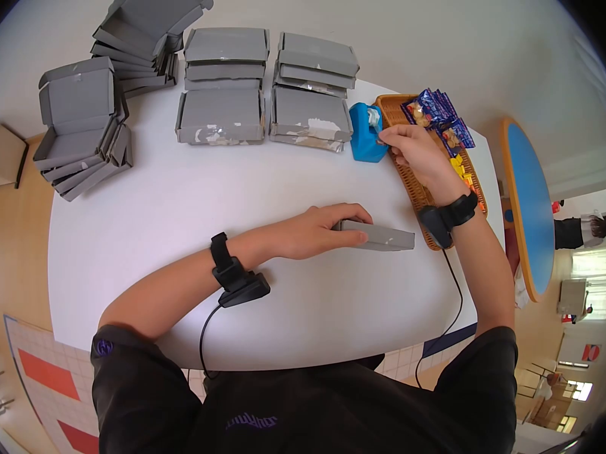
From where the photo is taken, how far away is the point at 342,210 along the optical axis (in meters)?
0.314

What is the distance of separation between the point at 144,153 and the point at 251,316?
1.075ft

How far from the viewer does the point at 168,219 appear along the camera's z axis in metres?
0.320

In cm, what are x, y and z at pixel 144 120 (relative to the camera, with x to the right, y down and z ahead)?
(-28.9, -20.4, 32.7)

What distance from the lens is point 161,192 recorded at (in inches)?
12.58

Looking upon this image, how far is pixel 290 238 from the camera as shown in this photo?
279mm

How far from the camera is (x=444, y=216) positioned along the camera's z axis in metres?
0.298

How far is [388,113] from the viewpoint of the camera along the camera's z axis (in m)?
0.455

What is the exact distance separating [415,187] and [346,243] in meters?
0.238

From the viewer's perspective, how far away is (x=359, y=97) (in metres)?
0.452

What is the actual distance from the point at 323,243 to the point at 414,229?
255 millimetres

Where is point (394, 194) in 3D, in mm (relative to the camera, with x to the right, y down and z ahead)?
(182, -66, 437)

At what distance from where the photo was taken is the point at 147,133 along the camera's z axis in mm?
325

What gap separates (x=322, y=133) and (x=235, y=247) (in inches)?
8.86

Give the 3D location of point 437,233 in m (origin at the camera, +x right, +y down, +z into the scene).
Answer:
(0.203, 0.007, 0.309)

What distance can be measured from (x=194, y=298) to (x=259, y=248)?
10.2 centimetres

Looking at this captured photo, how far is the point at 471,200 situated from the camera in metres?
0.273

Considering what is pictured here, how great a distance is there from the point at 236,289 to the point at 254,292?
2.5cm
